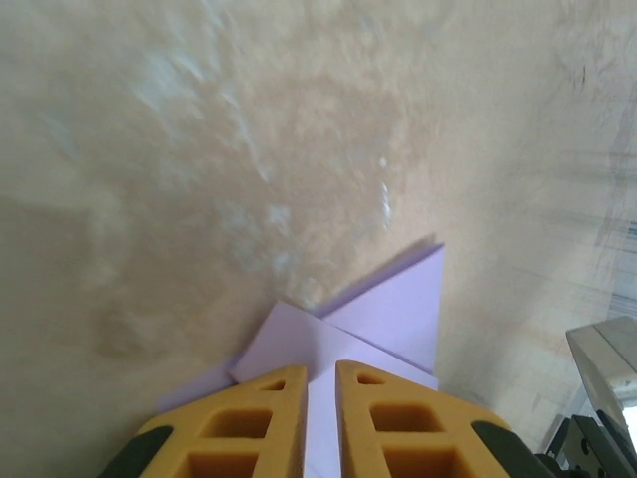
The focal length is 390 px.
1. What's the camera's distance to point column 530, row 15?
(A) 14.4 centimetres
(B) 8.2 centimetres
(A)
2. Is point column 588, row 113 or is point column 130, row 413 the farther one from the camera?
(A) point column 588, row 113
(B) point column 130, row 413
(A)
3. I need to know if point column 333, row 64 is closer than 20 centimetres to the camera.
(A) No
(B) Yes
(B)
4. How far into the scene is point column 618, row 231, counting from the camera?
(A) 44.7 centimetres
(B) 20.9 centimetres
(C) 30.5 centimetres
(A)
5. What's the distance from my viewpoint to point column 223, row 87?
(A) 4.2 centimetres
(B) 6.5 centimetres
(B)
